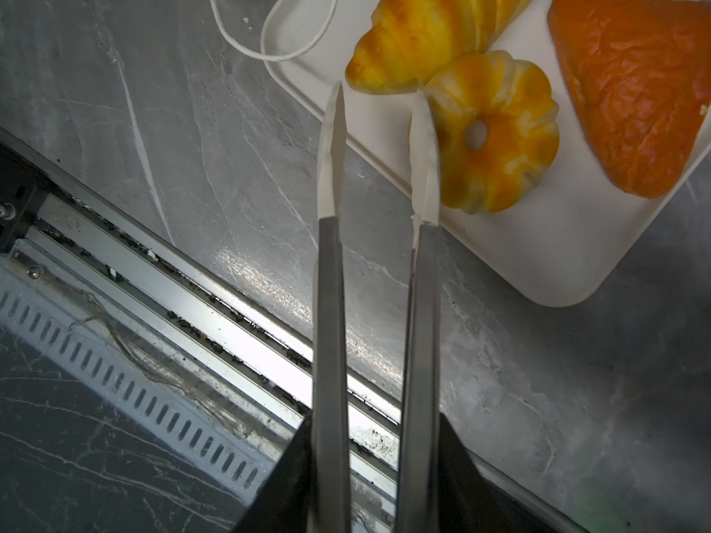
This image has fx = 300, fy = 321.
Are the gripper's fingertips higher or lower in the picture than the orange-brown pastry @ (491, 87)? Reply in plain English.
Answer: In the picture, the gripper's fingertips appear lower than the orange-brown pastry @ (491, 87).
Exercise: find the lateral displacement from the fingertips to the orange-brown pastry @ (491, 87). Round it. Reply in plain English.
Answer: Lining my fingers up with the orange-brown pastry @ (491, 87) takes a sideways move of 7 cm right.
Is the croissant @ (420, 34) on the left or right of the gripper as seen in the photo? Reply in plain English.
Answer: For alignment with the croissant @ (420, 34), the direction of travel is right.
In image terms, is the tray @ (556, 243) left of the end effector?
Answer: no
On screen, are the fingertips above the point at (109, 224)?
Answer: No.
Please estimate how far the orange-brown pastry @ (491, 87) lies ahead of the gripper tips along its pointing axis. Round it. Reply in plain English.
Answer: Ignoring sideways offset, the orange-brown pastry @ (491, 87) is ahead of the fingertips along the tool axis by 13 cm.
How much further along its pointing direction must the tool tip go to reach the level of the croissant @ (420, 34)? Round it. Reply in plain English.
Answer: For the fingertips to be even with the croissant @ (420, 34), the arm must advance 17 cm.
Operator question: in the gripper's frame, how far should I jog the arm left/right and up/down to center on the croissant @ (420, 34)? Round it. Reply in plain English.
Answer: In the end effector's frame, pointing the fingers straight at the croissant @ (420, 34) calls for a shift of 3 cm right and 12 cm up.
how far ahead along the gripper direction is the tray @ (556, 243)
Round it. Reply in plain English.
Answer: The axial distance from the jaws to the tray @ (556, 243) is 14 cm.
